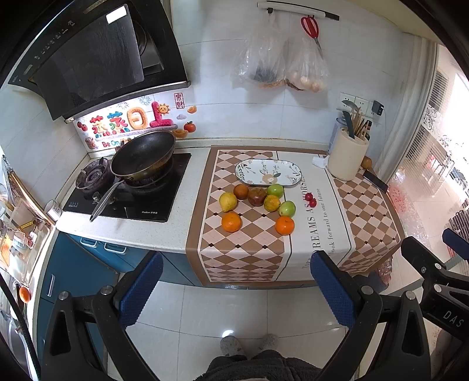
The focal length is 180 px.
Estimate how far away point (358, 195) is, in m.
0.659
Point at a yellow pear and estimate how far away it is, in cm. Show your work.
Pixel: (228, 201)
Endpoints: (219, 205), (236, 197)
Size in the image = sqrt((236 - 219)^2 + (205 - 197)^2) = 19 px
Actual size: about 6.2 cm
Depth = focal length * actual size / size in the image = 180 * 6.2 / 19 = 58.7 cm
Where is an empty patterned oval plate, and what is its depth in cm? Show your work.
Pixel: (268, 173)
Endpoints: (234, 171), (301, 174)
Size in the image = sqrt((301 - 234)^2 + (174 - 171)^2) = 67 px
Actual size: about 28.1 cm
Depth = focal length * actual size / size in the image = 180 * 28.1 / 67 = 75.5 cm
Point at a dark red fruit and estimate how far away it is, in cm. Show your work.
Pixel: (257, 196)
Endpoints: (255, 206), (258, 187)
Size in the image = sqrt((258 - 255)^2 + (206 - 187)^2) = 19 px
Actual size: about 6.5 cm
Depth = focal length * actual size / size in the image = 180 * 6.5 / 19 = 61.6 cm
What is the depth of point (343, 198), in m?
0.650
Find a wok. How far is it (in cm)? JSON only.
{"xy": [142, 158], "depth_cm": 74.5}
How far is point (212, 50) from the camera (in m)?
0.527
